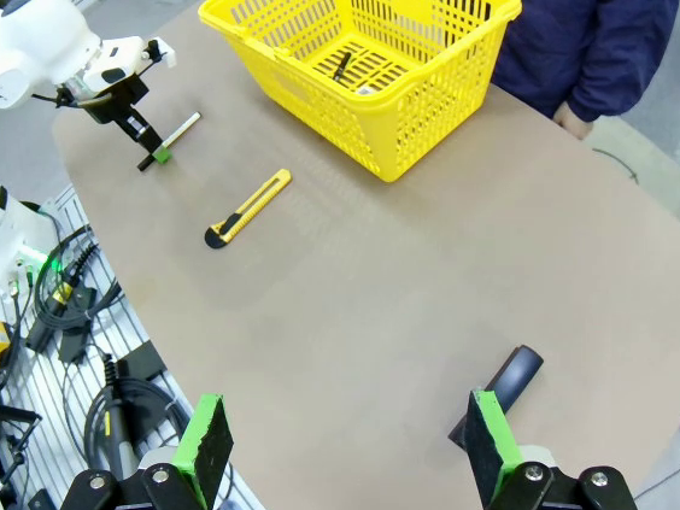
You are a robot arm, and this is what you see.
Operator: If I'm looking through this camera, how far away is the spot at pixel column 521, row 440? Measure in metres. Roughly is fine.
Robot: Approximately 0.39 metres.
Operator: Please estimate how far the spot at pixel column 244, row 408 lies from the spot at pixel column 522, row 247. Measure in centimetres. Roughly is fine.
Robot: Approximately 37 centimetres.
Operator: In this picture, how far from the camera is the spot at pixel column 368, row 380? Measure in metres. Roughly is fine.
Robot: Approximately 0.45 metres.
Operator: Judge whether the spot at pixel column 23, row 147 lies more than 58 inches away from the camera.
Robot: Yep.
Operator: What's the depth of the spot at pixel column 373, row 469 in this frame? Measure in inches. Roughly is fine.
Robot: Approximately 16 inches.
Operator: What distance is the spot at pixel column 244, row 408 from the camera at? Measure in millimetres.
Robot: Approximately 468 millimetres.
